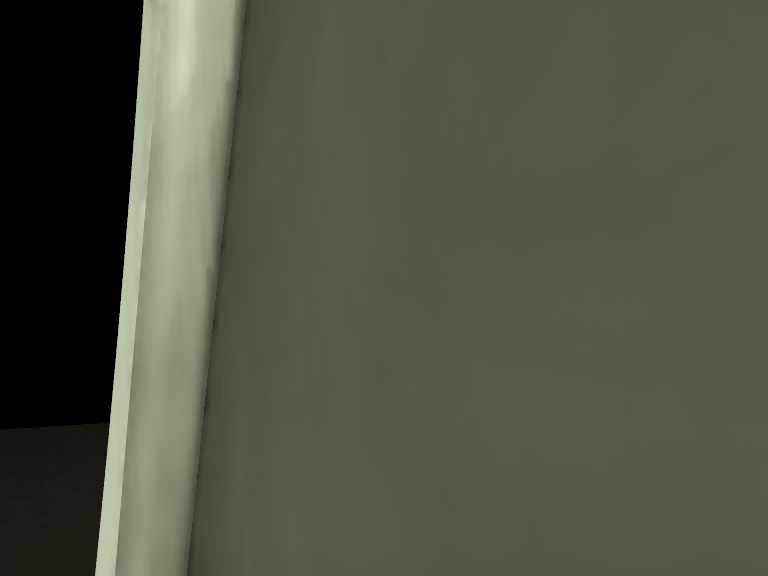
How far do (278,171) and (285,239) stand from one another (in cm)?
11.8

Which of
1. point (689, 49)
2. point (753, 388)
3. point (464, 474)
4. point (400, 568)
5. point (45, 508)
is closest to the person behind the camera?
point (753, 388)

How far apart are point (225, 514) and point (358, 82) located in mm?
728

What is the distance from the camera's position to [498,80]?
9.32 inches

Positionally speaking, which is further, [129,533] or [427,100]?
[129,533]

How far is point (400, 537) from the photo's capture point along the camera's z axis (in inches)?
11.30

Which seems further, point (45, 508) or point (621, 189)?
point (45, 508)

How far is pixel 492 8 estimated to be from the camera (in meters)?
0.245

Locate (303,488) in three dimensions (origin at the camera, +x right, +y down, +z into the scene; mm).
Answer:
(-81, 201, 447)

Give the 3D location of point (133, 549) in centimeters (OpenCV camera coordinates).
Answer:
(-59.4, 62.0, 105.6)

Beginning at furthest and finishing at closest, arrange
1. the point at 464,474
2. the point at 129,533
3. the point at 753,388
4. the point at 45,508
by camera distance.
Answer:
the point at 45,508 > the point at 129,533 > the point at 464,474 > the point at 753,388

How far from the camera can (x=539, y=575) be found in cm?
19.1

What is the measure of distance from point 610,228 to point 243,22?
41.35 inches

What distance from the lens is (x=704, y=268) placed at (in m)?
0.144

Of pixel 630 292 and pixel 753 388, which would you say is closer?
pixel 753 388

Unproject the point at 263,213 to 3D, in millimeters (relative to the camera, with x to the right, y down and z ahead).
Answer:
(-185, -115, 685)

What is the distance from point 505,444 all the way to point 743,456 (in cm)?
9.9

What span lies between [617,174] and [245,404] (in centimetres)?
64.9

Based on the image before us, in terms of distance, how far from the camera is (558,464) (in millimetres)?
187

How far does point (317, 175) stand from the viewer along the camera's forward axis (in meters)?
0.479

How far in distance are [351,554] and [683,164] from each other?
0.340 metres

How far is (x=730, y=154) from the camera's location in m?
0.140

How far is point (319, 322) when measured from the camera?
0.442 meters
